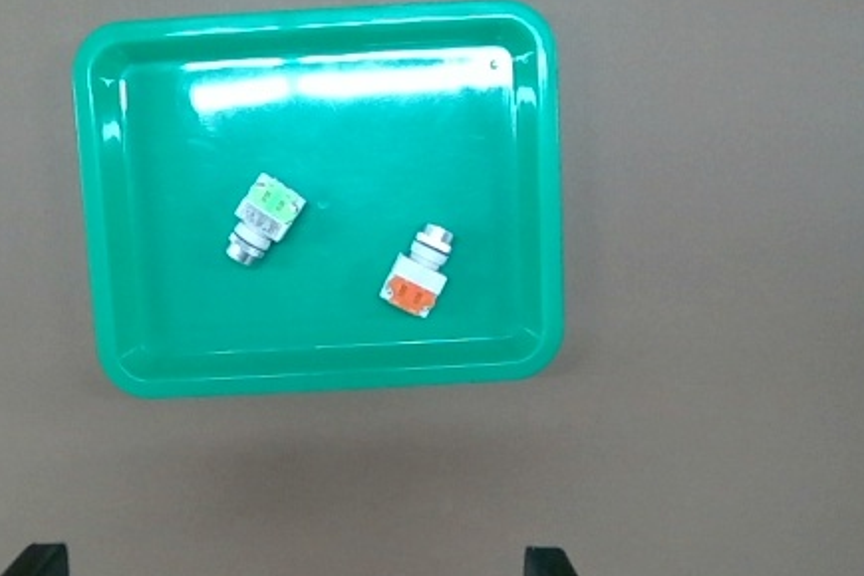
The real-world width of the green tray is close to 33 centimeters.
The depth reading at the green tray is 55 centimeters.
